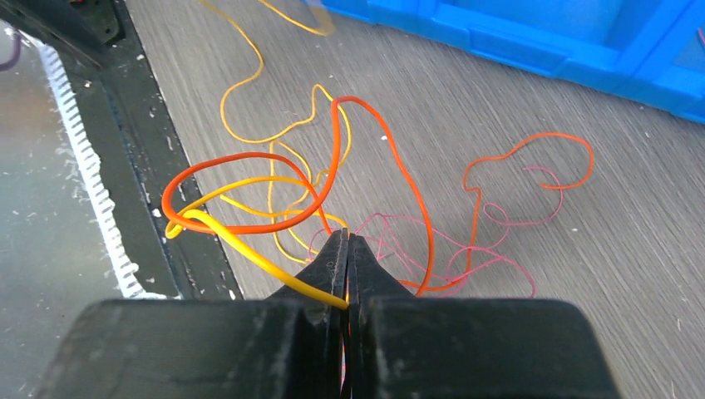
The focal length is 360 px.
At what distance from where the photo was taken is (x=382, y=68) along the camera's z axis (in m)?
0.332

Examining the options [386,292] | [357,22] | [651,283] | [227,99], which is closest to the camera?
[386,292]

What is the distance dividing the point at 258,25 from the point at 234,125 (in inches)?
4.20

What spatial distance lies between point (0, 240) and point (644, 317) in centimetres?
65.9

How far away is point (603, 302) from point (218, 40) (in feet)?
1.413

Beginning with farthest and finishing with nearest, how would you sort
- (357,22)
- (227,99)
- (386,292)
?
(227,99) > (357,22) > (386,292)

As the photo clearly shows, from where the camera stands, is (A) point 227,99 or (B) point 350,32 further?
(A) point 227,99

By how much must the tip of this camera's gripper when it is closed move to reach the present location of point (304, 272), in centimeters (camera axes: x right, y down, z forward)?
(-1.1, 0.3, -4.8)

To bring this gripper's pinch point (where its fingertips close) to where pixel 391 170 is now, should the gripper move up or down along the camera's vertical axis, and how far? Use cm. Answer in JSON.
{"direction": "up", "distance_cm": 4.4}

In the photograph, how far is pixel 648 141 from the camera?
27.7 centimetres

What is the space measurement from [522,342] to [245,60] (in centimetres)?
39.1

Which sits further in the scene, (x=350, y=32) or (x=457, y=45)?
(x=350, y=32)

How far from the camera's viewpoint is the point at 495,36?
0.259 meters

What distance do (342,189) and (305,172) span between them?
0.131ft

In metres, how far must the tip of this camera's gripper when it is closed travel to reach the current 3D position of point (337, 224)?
0.182

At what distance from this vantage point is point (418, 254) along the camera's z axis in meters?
0.312

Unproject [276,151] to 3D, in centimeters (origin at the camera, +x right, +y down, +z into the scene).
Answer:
(-7.6, -4.8, 35.1)

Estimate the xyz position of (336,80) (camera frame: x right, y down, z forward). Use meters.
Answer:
(-0.017, -0.115, 0.342)

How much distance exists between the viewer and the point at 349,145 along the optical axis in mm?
334

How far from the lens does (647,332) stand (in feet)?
0.878

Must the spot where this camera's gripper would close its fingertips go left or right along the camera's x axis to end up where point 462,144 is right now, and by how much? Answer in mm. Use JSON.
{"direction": "right", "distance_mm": 96}

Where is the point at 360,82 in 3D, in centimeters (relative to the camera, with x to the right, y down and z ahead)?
(0.5, -11.0, 33.6)

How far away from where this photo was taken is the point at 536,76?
30.0 cm

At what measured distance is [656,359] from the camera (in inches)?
10.43

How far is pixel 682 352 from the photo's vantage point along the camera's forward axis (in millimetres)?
262

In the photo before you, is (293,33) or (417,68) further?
(293,33)

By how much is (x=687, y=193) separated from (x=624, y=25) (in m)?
0.133
